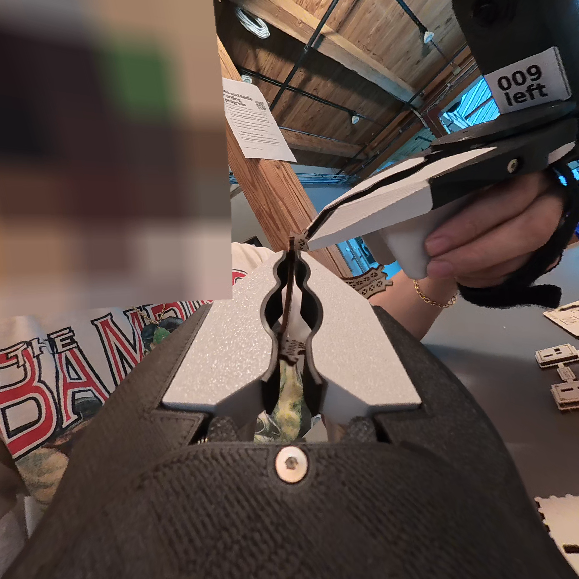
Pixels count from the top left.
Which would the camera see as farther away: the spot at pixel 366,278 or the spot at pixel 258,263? The spot at pixel 258,263
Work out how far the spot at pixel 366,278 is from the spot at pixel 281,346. About 2.7 in
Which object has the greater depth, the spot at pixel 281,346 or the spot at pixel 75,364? The spot at pixel 75,364
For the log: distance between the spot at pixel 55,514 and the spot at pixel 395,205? About 5.7 in
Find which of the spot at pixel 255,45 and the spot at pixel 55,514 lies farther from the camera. The spot at pixel 255,45
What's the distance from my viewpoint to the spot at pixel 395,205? About 5.0 in
